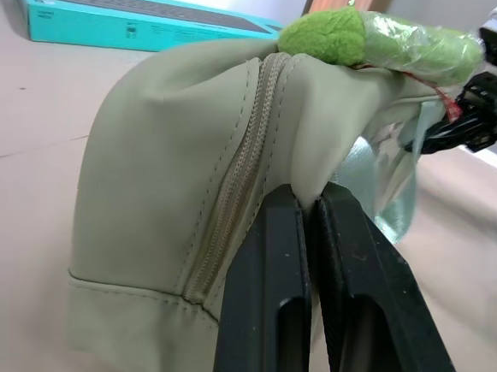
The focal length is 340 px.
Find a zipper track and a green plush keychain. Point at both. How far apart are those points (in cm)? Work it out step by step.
Zipper track: pixel (237, 184), depth ≈ 10.2 cm
Green plush keychain: pixel (347, 36), depth ≈ 10.4 cm
Difference across the image ≈ 5.7 cm
Depth difference = 10.4 − 10.2 = 0.2 cm
Straight-line distance = √(difference across the image² + depth difference²) = √(5.7² + 0.2²) = 5.7 cm
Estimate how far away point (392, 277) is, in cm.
6.2
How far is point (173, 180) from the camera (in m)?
0.102
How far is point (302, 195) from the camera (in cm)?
8.9
